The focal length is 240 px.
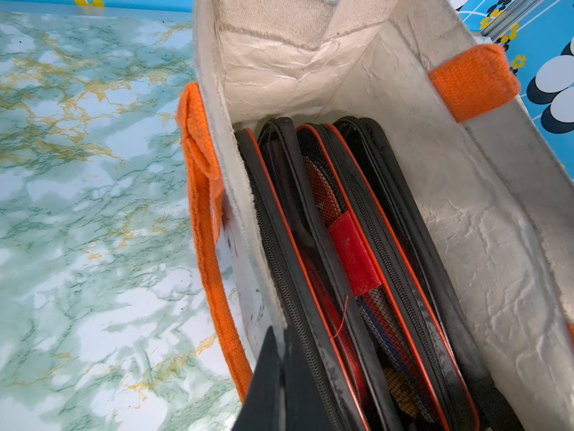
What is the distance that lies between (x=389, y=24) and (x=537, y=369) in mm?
245

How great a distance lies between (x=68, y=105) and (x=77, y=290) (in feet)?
0.72

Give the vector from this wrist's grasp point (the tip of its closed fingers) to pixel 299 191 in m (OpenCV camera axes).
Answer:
(0.015, -0.065, 0.102)

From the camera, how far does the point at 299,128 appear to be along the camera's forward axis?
0.23m

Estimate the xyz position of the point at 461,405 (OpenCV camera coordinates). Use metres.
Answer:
(0.128, 0.131, 0.192)

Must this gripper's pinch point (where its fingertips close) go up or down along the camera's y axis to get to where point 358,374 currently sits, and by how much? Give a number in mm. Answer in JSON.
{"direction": "down", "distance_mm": 61}

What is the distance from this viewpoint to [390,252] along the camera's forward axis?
0.20 meters

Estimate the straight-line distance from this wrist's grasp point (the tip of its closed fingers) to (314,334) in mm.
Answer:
84

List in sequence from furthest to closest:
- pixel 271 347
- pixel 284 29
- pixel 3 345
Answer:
pixel 3 345 > pixel 284 29 > pixel 271 347

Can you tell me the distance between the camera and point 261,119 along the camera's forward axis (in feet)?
0.73

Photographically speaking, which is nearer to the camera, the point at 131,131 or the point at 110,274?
the point at 110,274

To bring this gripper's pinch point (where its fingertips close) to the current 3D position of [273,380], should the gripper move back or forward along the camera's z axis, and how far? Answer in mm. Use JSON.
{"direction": "back", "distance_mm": 28}

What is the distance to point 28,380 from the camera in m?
0.23

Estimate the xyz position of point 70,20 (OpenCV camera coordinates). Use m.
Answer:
(-0.309, -0.259, 0.313)

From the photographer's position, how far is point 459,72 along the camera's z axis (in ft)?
0.52

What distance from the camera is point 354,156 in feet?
0.77

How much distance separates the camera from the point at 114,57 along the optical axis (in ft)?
1.06

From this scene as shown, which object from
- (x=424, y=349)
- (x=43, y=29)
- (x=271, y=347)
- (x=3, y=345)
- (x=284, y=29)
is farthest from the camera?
(x=43, y=29)

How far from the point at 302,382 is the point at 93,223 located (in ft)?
1.03

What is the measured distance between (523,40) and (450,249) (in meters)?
0.84

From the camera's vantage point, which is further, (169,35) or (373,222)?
(169,35)

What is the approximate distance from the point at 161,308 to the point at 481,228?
0.32 m

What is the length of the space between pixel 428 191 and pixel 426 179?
0.034 ft

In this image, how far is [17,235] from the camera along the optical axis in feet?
0.81

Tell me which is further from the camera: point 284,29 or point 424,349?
point 424,349

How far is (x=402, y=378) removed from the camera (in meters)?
0.20

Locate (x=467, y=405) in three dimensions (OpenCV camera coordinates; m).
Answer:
(0.133, 0.132, 0.193)
